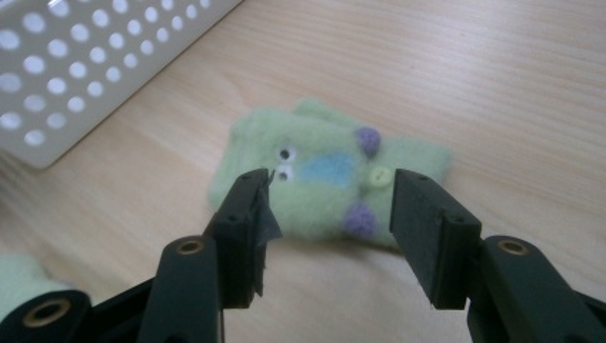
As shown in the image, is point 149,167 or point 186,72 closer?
point 149,167

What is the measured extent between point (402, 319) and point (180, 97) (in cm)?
19.1

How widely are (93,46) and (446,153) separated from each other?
0.209 m

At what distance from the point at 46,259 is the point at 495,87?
27.3 centimetres

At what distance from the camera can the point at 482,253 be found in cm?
6.8

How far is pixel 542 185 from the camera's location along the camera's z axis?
15.2 cm

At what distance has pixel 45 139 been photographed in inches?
7.36

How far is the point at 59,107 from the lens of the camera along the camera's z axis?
18.5 centimetres

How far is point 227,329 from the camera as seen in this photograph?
0.135 m

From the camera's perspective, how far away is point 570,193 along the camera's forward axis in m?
0.148

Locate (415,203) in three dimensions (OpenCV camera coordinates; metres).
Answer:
(0.032, 0.009, 0.087)

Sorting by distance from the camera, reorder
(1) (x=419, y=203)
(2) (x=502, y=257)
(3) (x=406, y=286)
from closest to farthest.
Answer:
1. (2) (x=502, y=257)
2. (1) (x=419, y=203)
3. (3) (x=406, y=286)

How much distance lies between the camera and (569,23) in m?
0.208

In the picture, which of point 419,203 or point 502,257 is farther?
point 419,203

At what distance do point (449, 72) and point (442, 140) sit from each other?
5.6 centimetres

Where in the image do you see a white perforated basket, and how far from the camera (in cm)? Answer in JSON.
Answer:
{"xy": [86, 65], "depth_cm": 18.6}

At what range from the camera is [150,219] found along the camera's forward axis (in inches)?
6.67

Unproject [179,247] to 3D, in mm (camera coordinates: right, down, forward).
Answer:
(-26, 16, 66)
